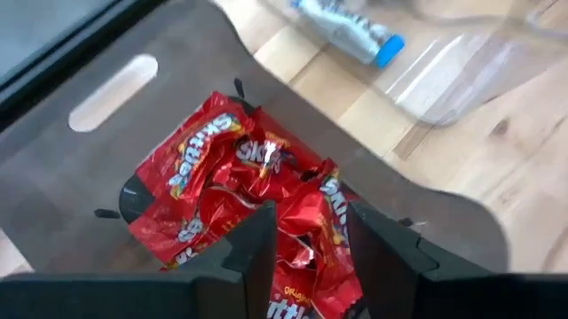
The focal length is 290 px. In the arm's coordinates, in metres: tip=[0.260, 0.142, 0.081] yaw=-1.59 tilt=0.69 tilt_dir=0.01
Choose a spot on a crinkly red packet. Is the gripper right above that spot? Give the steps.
Crinkly red packet: at (174, 171)
Where the gripper would land: (308, 229)
Error right in the picture ≈ -0.083 m
Error up in the picture ≈ 0.037 m
Picture right, in the arm's axes = (cos(yaw), sin(yaw)) = (cos(-1.59), sin(-1.59)) = (-0.019, -1.000)
Picture up, in the arm's axes = (-sin(yaw), cos(yaw)) = (1.000, -0.019)
Move = error right * picture right + error up * picture up = -0.083 * (-0.019, -1.000) + 0.037 * (1.000, -0.019) = (0.039, 0.082) m
Target = tip + move = (0.260, 0.142) + (0.039, 0.082) = (0.299, 0.224) m
Length of the move = sqrt(0.039^2 + 0.082^2) = 0.091 m
Lined up (within 0.02 m)? 0.091 >= 0.02, so no
